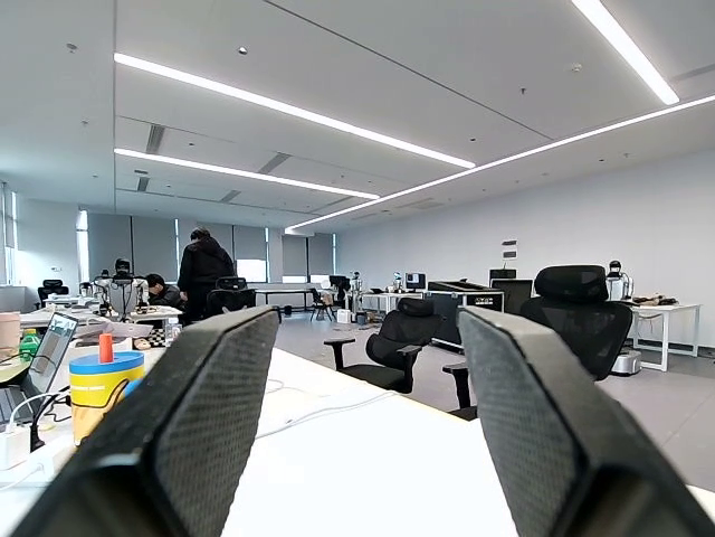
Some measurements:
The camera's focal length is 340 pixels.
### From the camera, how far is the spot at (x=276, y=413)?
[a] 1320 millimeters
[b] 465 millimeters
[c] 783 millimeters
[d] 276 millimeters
[c] 783 millimeters

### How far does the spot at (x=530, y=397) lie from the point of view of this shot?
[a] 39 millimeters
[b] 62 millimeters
[b] 62 millimeters

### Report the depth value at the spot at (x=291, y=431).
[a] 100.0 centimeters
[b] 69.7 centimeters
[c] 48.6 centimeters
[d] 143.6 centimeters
[b] 69.7 centimeters

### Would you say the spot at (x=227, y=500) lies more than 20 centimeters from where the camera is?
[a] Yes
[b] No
[b] No

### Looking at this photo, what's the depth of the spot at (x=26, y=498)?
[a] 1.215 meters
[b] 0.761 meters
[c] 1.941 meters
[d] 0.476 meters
[d] 0.476 meters

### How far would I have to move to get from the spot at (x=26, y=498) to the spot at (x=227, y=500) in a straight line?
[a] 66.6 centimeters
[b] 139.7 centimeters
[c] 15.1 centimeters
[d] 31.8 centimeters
[a] 66.6 centimeters

